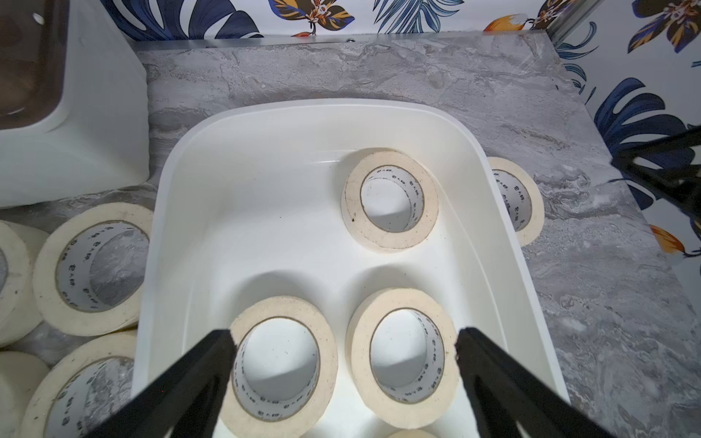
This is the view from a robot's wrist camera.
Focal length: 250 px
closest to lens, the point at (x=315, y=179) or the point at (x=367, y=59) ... the point at (x=315, y=179)
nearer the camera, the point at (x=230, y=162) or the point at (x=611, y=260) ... the point at (x=230, y=162)
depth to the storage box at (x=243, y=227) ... 29 centimeters
